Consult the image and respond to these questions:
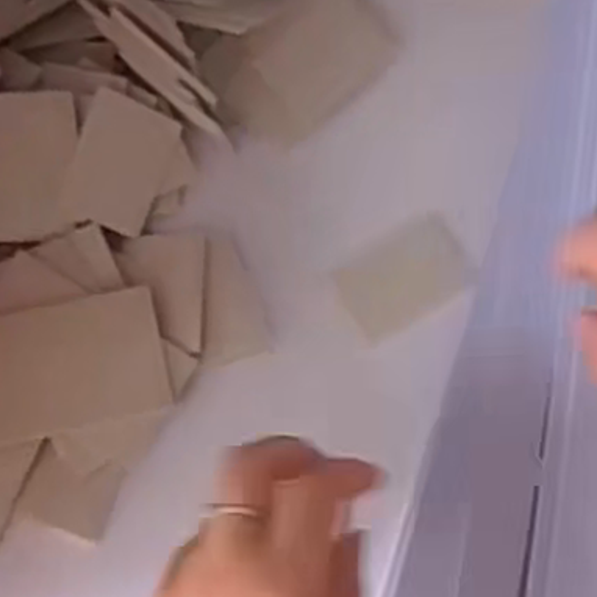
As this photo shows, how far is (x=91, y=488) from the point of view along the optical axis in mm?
475

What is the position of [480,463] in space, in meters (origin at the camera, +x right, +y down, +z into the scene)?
(0.074, 0.067, 0.440)

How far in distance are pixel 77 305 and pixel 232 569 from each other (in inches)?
6.29

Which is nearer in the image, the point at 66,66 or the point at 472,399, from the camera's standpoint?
the point at 472,399

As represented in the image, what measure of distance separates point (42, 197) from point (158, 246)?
51mm

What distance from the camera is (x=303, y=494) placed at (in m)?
0.383

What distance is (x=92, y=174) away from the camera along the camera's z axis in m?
0.488

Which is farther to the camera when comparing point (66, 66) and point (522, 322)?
point (66, 66)

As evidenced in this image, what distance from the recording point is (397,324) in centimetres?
48.1

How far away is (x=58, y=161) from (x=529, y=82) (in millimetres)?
200

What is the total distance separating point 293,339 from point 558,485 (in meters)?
0.135

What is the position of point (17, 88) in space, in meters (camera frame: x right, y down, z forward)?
(-0.115, -0.085, 0.480)

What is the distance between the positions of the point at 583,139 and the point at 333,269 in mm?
119

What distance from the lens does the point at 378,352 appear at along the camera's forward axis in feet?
1.570

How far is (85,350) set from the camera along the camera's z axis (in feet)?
1.564

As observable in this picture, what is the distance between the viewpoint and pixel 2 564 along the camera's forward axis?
47.5cm

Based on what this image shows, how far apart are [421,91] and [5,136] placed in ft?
0.581

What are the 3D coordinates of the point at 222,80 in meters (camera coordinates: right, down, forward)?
(-0.032, -0.093, 0.503)

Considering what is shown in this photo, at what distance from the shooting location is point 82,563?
47.5 cm

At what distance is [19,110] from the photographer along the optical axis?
475 millimetres
